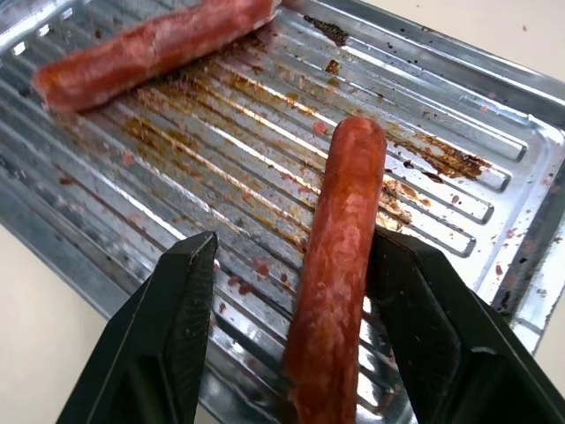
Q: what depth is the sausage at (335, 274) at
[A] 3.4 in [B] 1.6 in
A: A
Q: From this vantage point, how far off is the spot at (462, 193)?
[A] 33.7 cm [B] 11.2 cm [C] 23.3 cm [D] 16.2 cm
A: B
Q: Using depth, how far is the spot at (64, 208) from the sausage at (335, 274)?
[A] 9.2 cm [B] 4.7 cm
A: A
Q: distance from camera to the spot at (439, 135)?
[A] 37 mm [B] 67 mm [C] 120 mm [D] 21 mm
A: C
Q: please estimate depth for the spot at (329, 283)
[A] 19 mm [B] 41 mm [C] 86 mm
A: C
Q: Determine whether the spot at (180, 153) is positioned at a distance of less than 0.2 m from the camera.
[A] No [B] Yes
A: B
